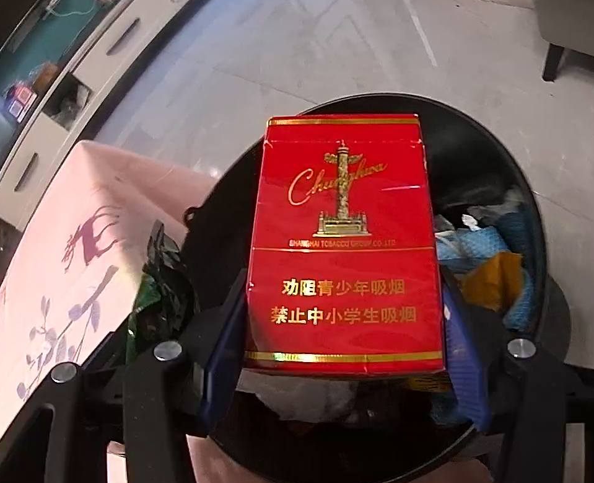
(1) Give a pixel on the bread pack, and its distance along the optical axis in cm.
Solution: not in frame
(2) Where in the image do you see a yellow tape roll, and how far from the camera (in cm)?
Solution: yellow tape roll not found
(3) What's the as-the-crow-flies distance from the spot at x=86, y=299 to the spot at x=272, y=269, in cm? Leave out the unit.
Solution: 30.6
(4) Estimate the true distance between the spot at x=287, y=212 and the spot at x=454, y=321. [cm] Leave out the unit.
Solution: 5.9
